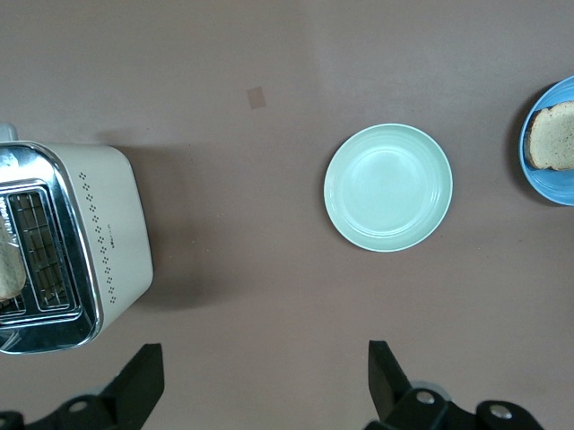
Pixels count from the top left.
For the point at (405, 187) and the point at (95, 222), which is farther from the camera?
The point at (405, 187).
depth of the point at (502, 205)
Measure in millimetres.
563mm.
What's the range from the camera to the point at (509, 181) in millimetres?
556mm.
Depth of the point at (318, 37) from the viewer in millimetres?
518mm.
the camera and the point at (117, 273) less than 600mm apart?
Yes.
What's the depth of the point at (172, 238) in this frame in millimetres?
575mm.
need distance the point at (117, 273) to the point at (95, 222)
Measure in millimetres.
75mm.
